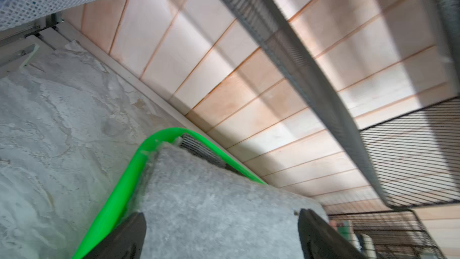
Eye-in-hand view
hand lateral shift for the scarf near <214, 201>:
9 mm left
the scarf near <214, 201> forward offset from the fingertips along the gripper's pointing direction:
70 mm
